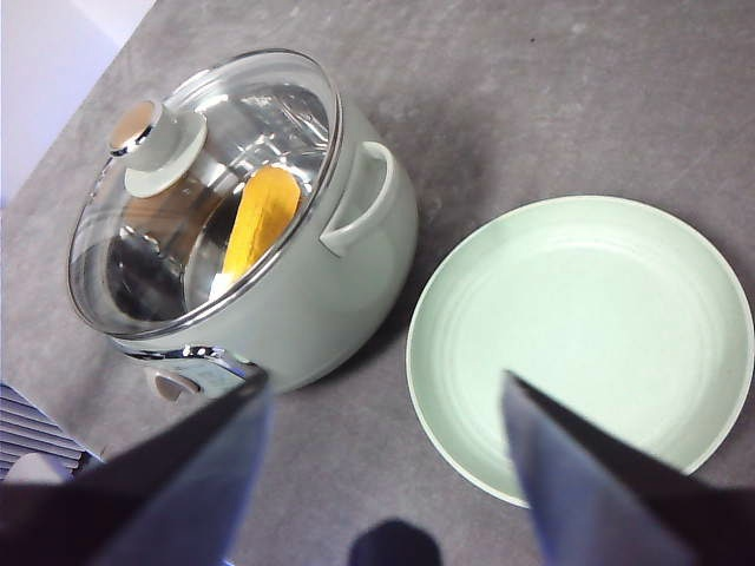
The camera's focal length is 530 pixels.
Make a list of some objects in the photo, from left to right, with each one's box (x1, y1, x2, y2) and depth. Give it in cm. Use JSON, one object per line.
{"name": "glass pot lid", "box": [68, 50, 341, 338], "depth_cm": 47.9}
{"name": "light green electric pot", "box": [68, 50, 418, 397], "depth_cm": 44.9}
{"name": "light green plate", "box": [407, 197, 754, 505], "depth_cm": 33.3}

